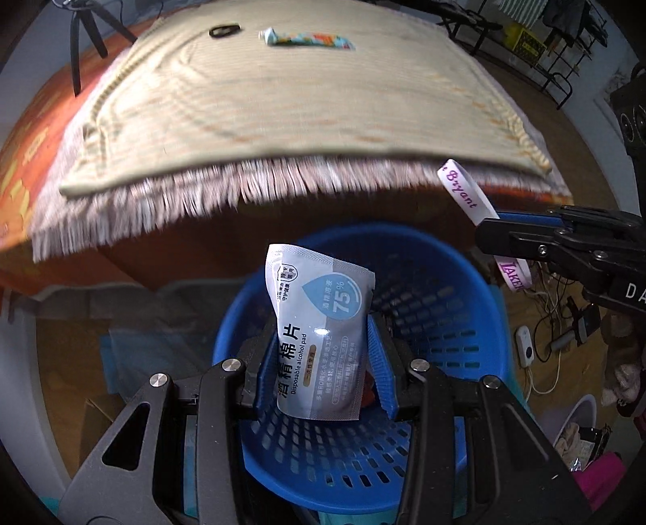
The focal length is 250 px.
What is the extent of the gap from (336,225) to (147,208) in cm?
13.8

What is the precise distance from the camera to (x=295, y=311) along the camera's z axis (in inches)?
4.18

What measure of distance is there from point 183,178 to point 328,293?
0.112m

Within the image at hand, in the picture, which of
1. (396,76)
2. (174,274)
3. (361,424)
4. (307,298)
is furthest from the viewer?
(361,424)

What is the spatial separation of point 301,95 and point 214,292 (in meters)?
0.353

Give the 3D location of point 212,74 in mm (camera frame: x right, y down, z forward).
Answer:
(-100, -163, 165)

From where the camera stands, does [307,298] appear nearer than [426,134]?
Yes

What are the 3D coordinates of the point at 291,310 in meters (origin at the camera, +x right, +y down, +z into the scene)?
(-0.014, 0.024, 0.106)

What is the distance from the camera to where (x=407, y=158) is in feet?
0.535

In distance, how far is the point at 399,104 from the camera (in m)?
0.182

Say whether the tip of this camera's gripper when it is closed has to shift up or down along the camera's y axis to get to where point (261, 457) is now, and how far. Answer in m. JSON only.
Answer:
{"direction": "down", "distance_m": 0.117}

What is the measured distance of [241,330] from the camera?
0.552ft

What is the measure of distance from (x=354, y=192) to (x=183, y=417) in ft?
0.477

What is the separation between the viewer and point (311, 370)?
0.097 metres

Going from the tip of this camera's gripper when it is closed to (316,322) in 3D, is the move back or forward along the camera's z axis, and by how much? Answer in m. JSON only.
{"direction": "back", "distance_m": 0.025}

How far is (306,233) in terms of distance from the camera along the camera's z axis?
19.4 centimetres

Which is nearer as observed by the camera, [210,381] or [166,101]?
[210,381]

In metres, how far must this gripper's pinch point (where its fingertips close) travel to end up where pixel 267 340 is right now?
0.045

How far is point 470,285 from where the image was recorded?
0.653 ft

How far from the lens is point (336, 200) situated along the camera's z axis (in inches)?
6.07

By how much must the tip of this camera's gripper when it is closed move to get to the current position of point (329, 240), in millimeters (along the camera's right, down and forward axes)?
(5, -46, 60)

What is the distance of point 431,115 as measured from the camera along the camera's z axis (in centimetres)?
18.5

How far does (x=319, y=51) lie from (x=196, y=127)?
0.527 ft

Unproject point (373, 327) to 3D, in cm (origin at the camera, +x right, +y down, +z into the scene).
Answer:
(2.1, 3.1, 10.2)

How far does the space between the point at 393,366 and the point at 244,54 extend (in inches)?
11.11

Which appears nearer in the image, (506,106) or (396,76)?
(396,76)

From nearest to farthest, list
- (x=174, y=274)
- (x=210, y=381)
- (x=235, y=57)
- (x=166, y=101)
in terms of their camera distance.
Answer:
(x=210, y=381) → (x=166, y=101) → (x=235, y=57) → (x=174, y=274)
